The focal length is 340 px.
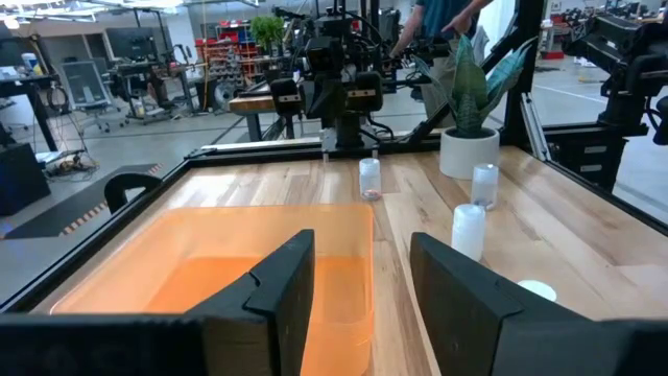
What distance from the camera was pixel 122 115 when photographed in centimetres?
471.3

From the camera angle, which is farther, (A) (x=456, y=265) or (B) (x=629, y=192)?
(B) (x=629, y=192)

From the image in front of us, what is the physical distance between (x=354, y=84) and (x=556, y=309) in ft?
1.718

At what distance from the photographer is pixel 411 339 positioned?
291 millimetres

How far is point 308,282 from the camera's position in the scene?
0.090 meters

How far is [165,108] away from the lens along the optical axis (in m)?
4.676

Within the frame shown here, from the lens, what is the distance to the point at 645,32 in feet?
2.027

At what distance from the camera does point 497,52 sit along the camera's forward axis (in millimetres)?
665

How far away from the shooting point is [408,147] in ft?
2.471

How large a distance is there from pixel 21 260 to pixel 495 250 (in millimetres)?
2567

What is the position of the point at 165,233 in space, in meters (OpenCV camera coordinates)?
(-0.205, 0.051, 0.403)

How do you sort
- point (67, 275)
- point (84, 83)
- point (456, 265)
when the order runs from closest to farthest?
point (456, 265) < point (67, 275) < point (84, 83)

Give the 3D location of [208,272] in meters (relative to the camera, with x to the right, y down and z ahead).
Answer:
(-0.155, 0.098, 0.407)

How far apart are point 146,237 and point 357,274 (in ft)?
0.780

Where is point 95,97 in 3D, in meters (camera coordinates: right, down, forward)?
(-2.998, -1.160, 4.156)

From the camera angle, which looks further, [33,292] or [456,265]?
[33,292]

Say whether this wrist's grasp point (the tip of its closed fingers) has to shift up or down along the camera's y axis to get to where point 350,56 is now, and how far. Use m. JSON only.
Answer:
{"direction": "up", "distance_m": 0.258}

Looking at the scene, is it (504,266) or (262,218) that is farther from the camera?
(262,218)

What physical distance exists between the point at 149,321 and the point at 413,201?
1.703 ft

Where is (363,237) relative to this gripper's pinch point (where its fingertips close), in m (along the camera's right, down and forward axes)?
(0.021, 0.035, 0.284)

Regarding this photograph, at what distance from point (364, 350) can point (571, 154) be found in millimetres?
734

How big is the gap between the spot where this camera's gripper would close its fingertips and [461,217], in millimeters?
286

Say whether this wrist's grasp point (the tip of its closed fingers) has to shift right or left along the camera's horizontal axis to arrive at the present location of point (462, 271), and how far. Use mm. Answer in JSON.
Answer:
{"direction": "right", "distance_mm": 18}

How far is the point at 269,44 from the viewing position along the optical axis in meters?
2.177

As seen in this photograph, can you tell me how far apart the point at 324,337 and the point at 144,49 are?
522.9 cm

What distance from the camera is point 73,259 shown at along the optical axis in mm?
428

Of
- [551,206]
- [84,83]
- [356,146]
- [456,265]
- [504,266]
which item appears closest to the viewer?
[456,265]
